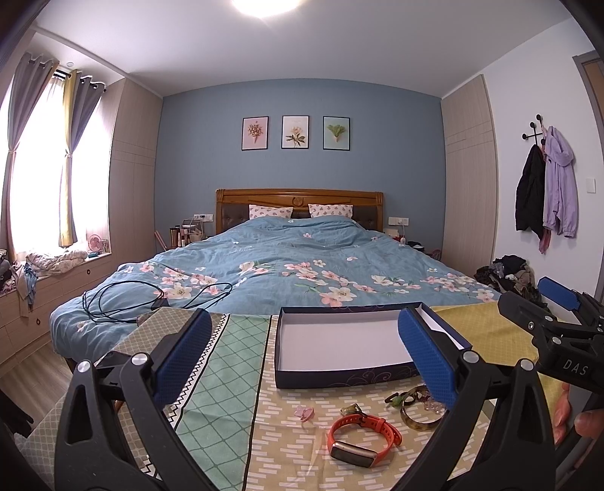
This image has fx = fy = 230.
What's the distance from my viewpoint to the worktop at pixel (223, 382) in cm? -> The worktop at pixel (223, 382) sits about 25 centimeters away.
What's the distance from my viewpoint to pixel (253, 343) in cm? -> Pixel (253, 343) sits about 35 centimeters away.
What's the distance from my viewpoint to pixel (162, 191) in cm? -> Pixel (162, 191) sits about 248 centimeters away.
